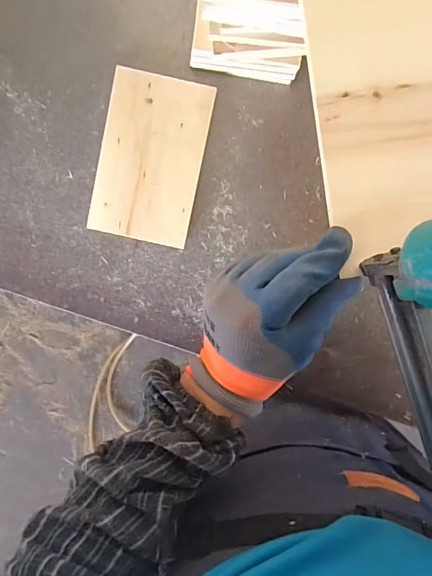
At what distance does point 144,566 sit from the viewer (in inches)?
12.38

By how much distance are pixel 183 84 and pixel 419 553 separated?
485 mm

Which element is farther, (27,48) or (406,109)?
(27,48)

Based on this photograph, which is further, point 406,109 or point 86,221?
point 86,221

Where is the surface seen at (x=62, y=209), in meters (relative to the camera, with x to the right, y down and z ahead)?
(-0.182, -0.093, 0.504)

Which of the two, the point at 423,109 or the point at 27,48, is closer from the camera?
the point at 423,109

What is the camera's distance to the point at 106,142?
484mm

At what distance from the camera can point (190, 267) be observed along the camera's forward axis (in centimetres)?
50.7

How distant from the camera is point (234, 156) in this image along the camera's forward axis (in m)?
0.49

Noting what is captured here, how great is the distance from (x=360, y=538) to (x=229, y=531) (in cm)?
11.0

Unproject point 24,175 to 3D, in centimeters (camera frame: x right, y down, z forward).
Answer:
(-22.6, -13.2, 50.1)

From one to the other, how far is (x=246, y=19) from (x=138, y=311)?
0.33 m

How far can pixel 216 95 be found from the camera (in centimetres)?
48.6

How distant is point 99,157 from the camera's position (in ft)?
1.60

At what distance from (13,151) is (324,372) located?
457 millimetres

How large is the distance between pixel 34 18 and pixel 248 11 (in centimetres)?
25.7

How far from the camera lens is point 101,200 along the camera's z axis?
1.605 ft

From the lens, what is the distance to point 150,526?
308 mm

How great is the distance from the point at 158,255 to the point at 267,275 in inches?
9.10

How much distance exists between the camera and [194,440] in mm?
310

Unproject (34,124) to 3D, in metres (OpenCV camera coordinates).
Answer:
(-0.210, -0.190, 0.494)
